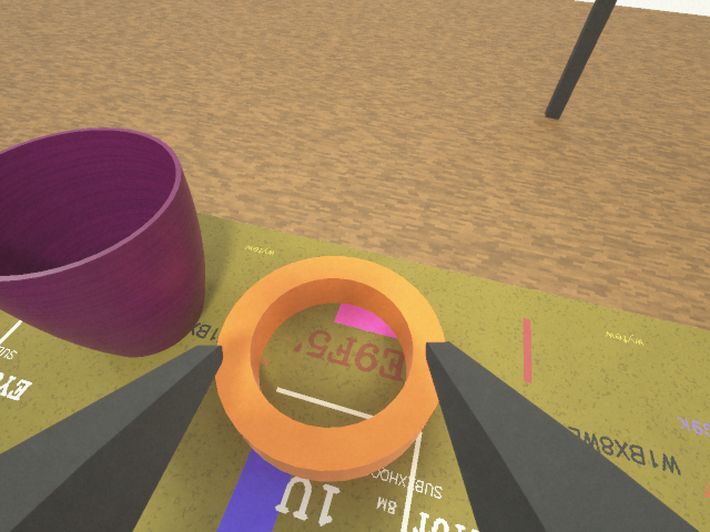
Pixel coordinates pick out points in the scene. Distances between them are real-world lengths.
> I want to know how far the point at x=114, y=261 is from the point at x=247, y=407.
3.0 in
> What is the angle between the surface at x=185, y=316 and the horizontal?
75°
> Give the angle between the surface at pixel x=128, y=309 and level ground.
83°
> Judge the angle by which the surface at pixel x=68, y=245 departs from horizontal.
78°
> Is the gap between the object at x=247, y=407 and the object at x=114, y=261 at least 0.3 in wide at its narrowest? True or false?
true
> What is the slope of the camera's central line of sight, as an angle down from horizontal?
51°
